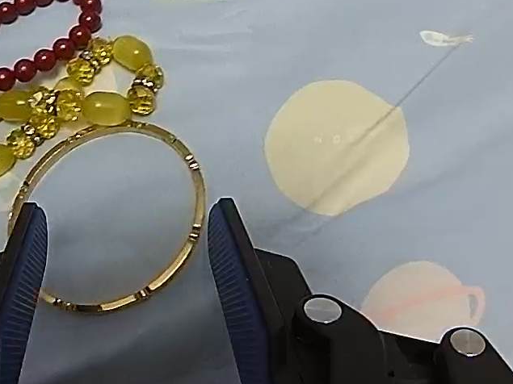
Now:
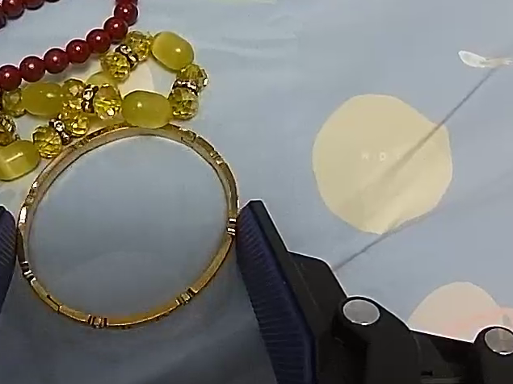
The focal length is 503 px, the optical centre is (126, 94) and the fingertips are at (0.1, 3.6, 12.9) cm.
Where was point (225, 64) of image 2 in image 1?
[182, 62]
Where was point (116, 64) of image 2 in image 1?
[80, 69]
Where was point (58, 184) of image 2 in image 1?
[41, 181]
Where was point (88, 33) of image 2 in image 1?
[53, 43]
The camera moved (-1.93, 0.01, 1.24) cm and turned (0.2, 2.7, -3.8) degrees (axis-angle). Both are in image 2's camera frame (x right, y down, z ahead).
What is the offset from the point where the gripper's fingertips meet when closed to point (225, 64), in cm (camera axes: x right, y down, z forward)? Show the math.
In image 1: (182, 62)
Lens distortion: small
With the camera's turn undone = (182, 62) rotated by (-0.2, -2.7, 3.8) degrees = (160, 67)
Parallax in x = 160 - 225 = -65 px
Pixels from centre = 160 - 126 = 34 px
Depth = (focal length * move right - pixels from centre * move ahead) / parallax = (503 * (-1.93) - 34 * 1.24) / (-65) = (-970.79 - 42.16) / (-65) = -1012.95 / (-65) = 15.6 cm
Right of the camera = (x - centre x) * depth / focal length = (225 - 126) * 15.6 / 503 = 3.1 cm
Down from the camera = (y - centre y) * depth / focal length = (64 - 94) * 15.6 / 503 = -0.9 cm
Offset = (right, down, depth) - fingertips = (3.1, -0.9, 15.6) - (0.1, 3.6, 12.9) = (3.0, -4.5, 2.7) cm
Would the fingertips close on that exact spot? no
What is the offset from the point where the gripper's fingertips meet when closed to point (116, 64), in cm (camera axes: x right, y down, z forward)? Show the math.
In image 1: (80, 69)
Lens distortion: small
With the camera's turn undone = (80, 69) rotated by (-0.2, -2.7, 3.8) degrees = (58, 67)
Parallax in x = 58 - 116 = -58 px
Pixels from centre = 58 - 126 = -68 px
Depth = (focal length * move right - pixels from centre * move ahead) / parallax = (503 * (-1.93) - (-68) * 1.24) / (-58) = (-970.79 - (-84.32)) / (-58) = -886.47 / (-58) = 15.3 cm
Right of the camera = (x - centre x) * depth / focal length = (116 - 126) * 15.3 / 503 = -0.3 cm
Down from the camera = (y - centre y) * depth / focal length = (64 - 94) * 15.3 / 503 = -0.9 cm
Offset = (right, down, depth) - fingertips = (-0.3, -0.9, 15.3) - (0.1, 3.6, 12.9) = (-0.4, -4.5, 2.4) cm
Would the fingertips close on that exact spot? no
